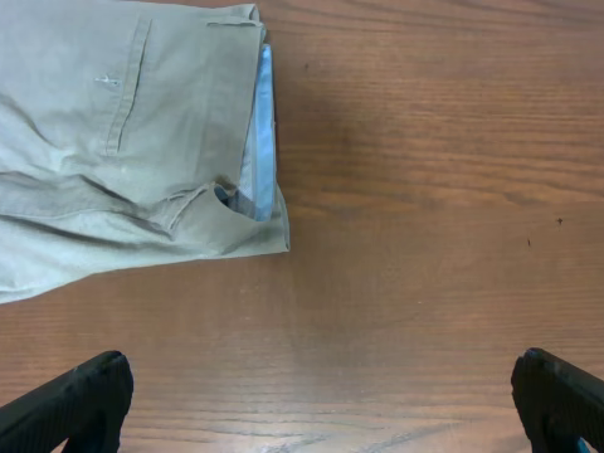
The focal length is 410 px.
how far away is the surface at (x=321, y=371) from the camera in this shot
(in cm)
33.3

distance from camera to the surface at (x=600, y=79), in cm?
39.9

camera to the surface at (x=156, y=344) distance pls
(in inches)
13.4

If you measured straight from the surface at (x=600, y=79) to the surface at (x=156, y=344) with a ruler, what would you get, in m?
0.495

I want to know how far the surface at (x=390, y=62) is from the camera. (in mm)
405

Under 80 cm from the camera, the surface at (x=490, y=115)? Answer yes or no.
Yes.

